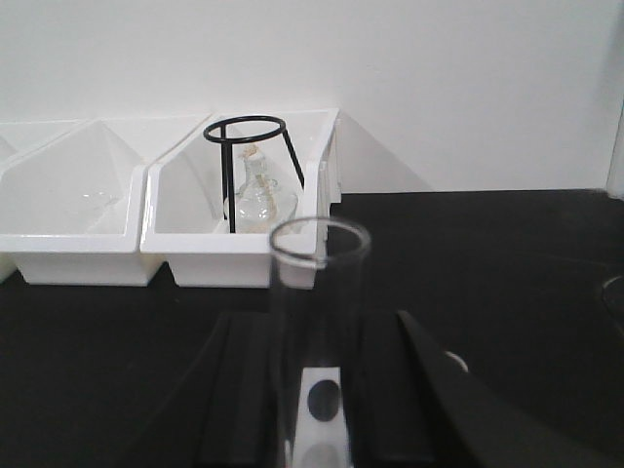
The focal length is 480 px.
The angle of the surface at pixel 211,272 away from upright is 10 deg.
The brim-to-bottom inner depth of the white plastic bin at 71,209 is 98 mm.
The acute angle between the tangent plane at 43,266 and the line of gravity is 11 deg.
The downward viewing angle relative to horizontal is 29 deg.
